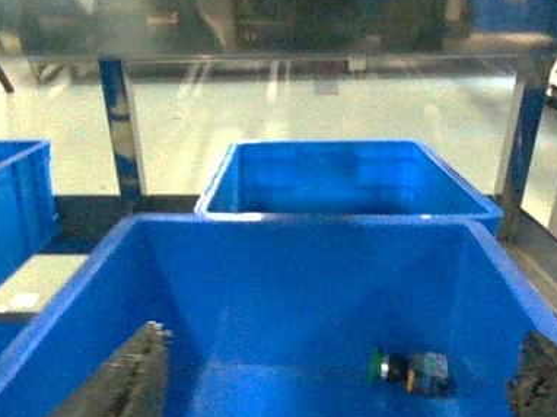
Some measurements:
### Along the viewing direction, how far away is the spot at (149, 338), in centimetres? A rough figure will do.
About 9 centimetres.

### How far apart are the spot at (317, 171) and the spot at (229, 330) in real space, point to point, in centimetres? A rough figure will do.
About 45 centimetres.

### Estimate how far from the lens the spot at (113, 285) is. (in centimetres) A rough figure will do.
About 50 centimetres.

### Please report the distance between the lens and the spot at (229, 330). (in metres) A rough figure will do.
About 0.62 metres.

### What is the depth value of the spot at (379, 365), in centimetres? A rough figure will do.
About 59 centimetres.

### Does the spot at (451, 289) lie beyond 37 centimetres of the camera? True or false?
True.

